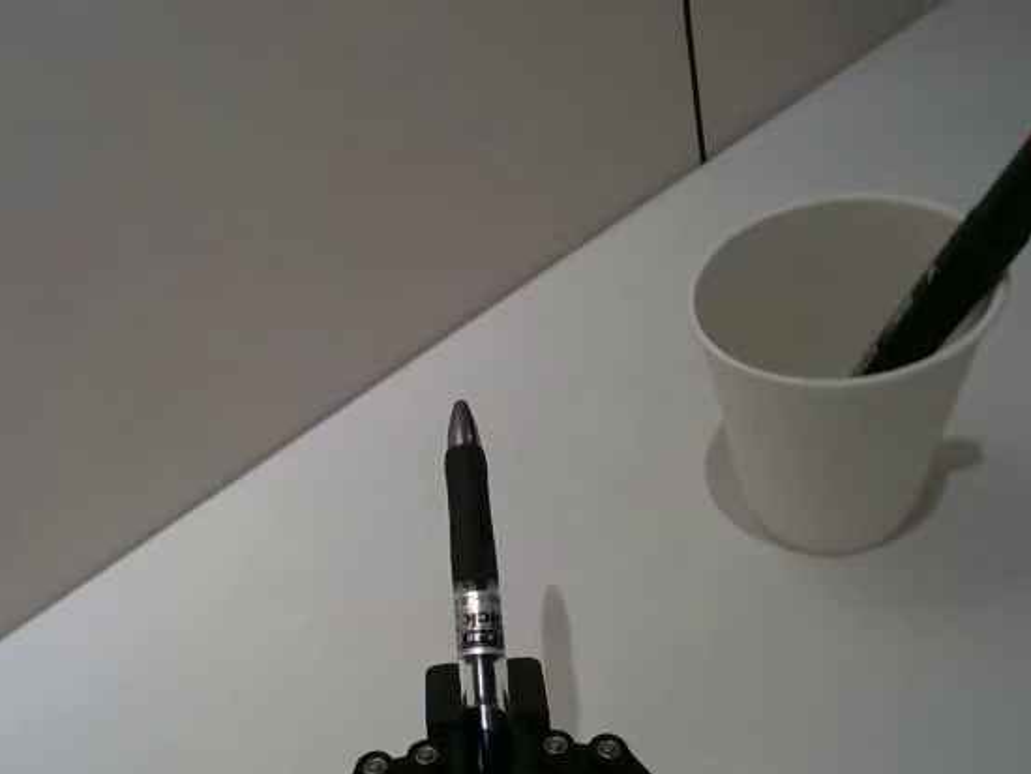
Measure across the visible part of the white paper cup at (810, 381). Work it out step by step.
Actual span ≈ 12.6 cm
Endpoints: (753, 511), (892, 199)
Span in pixels = √((892 − 753)² + (511 − 199)²) = 342 px
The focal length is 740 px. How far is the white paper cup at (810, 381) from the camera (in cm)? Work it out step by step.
Depth = focal length × actual span ÷ span in pixels = 740 × 12.6 ÷ 342 = 27.3 cm
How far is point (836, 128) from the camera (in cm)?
48.8
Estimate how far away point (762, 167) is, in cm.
48.9
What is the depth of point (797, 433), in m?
0.249
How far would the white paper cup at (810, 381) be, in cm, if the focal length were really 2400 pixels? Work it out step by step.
Depth = focal length × actual span ÷ span in pixels = 2400 × 12.6 ÷ 342 = 88.4 cm
